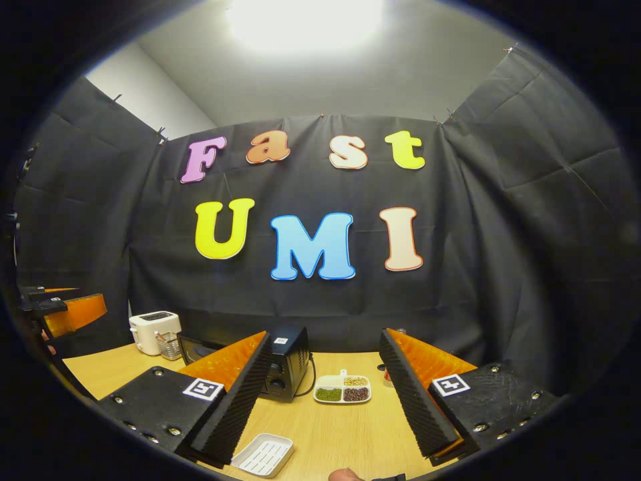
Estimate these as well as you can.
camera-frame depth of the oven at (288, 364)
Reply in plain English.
From the lens, the oven at (288, 364) is about 42.8 cm away.
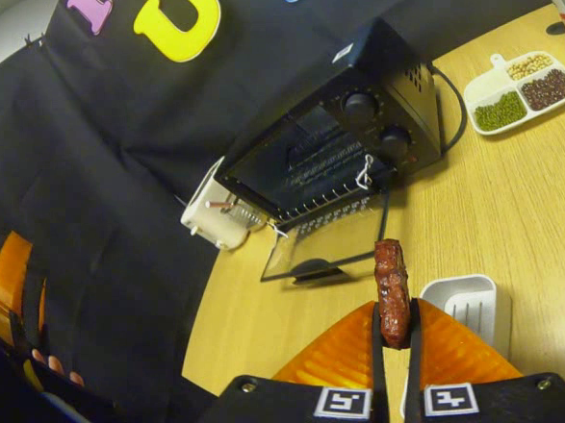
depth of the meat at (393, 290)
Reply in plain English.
From the lens, the meat at (393, 290) is about 11.4 cm away.
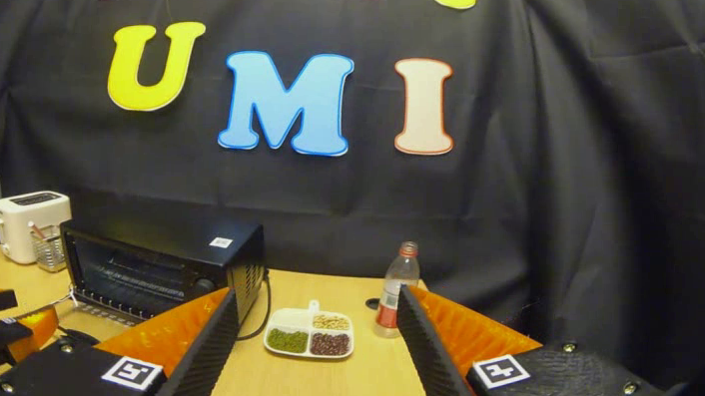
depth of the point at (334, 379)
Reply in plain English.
From the lens, the point at (334, 379) is about 43.9 cm away.
